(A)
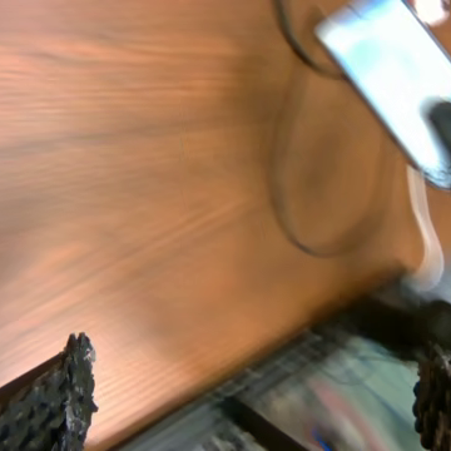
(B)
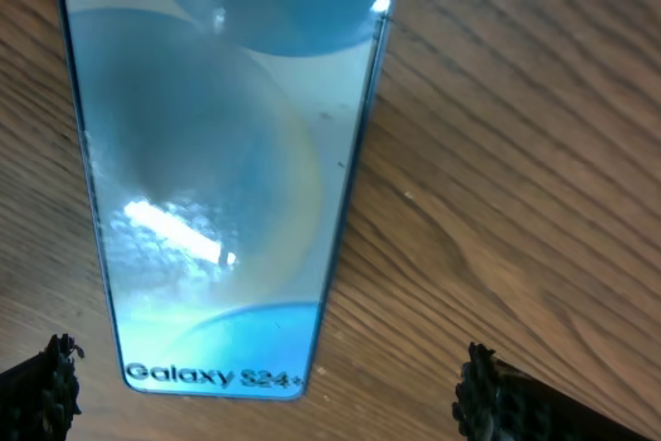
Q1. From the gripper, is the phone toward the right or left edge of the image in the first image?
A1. right

